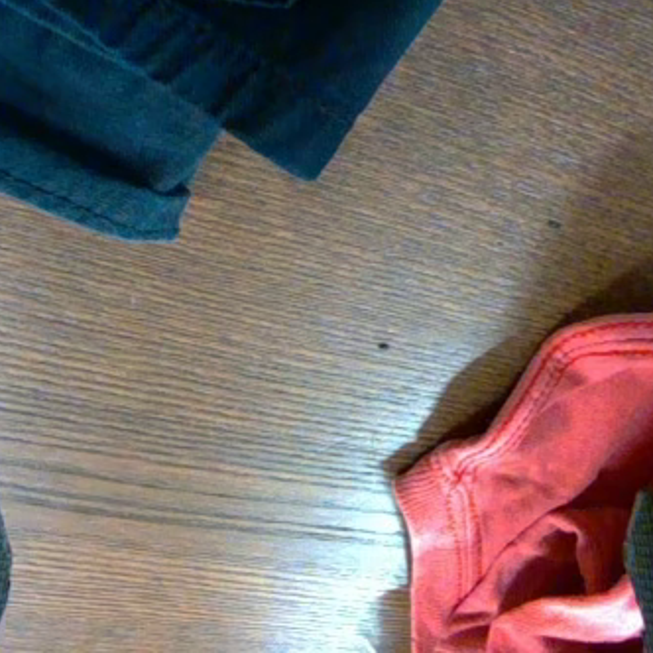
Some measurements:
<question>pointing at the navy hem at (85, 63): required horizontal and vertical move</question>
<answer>Left 37 millimetres, up 62 millimetres</answer>
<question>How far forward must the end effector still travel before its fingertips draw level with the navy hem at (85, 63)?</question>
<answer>35 millimetres</answer>
